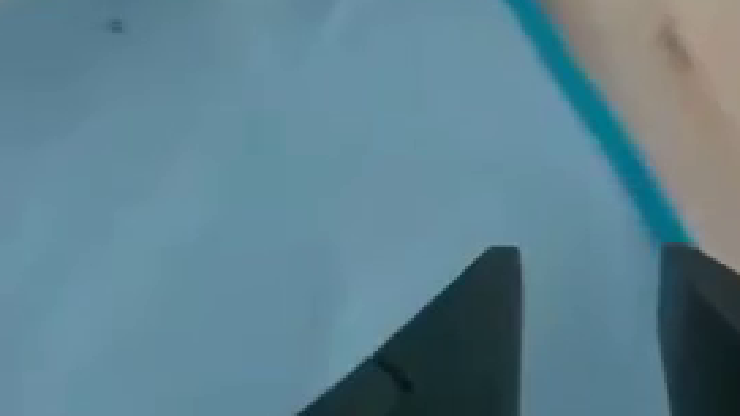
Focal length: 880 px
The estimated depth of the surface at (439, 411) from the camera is 0.07 m.
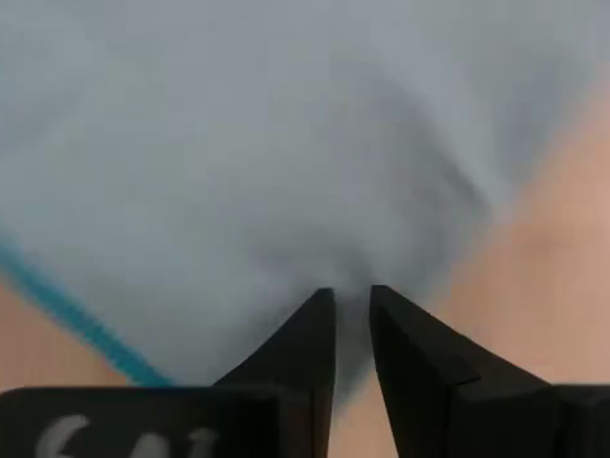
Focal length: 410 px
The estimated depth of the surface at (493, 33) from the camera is 0.11 m.
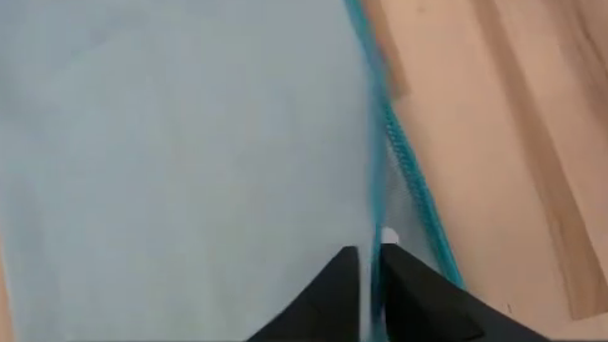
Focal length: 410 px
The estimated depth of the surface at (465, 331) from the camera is 0.06 m.
